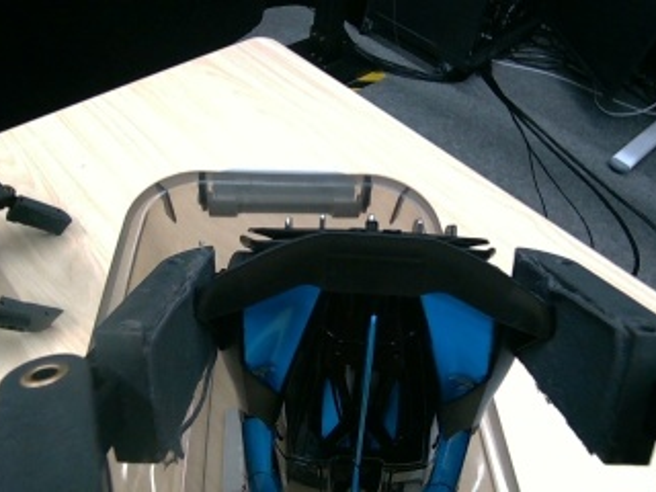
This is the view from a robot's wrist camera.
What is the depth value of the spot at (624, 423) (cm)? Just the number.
6.9
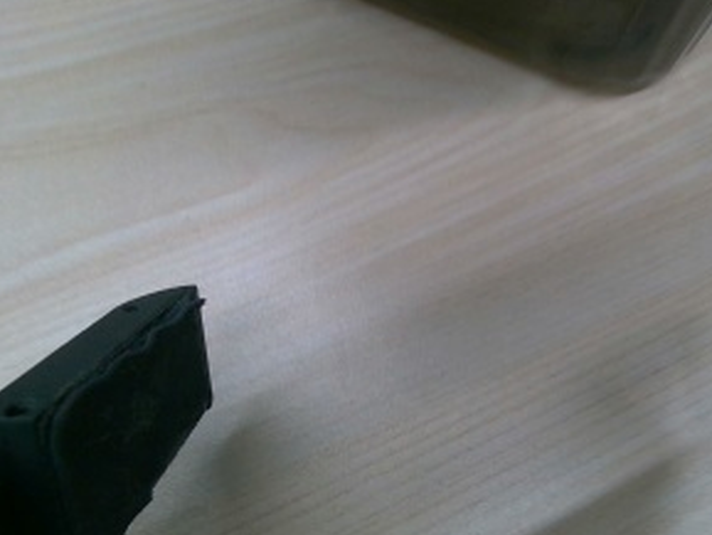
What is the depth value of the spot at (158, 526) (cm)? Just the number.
10.3
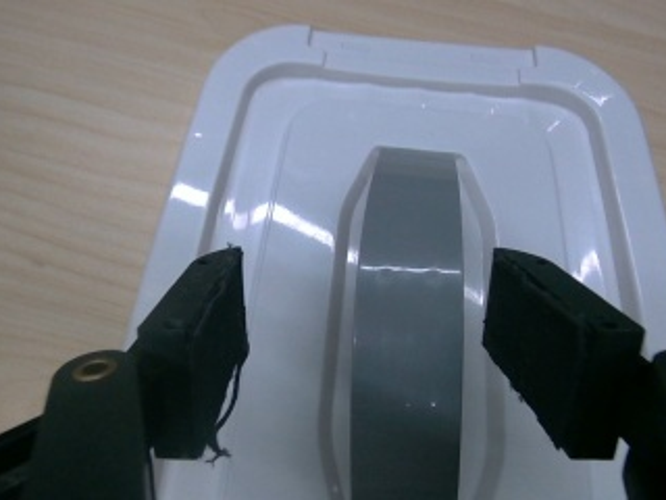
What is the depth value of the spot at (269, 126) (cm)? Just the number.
17.6
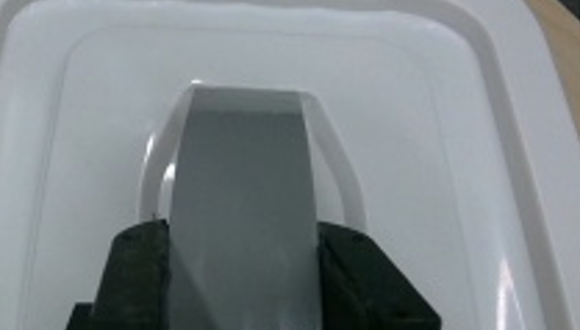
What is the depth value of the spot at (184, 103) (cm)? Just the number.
15.7
